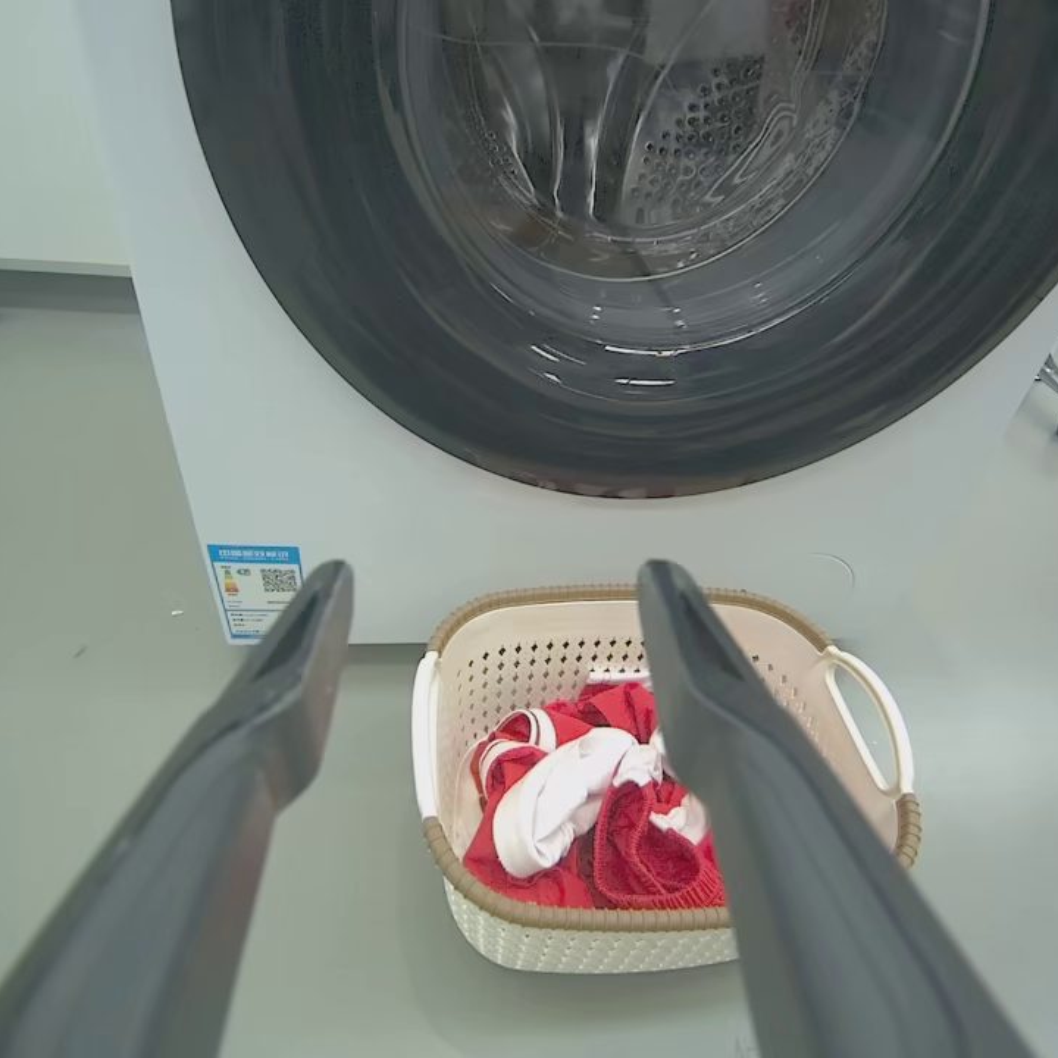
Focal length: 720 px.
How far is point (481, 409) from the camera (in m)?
0.444
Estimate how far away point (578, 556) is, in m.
0.570
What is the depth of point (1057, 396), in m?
1.296
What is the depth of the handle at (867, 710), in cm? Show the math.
Physical size ≈ 10.6 cm
Edge pixels: (833, 645), (910, 791)
Size in the image = sqrt((910 - 833)^2 + (791 - 645)^2) = 165 px
Depth = focal length * physical size / size in the image = 720 * 10.6 / 165 = 46.3 cm
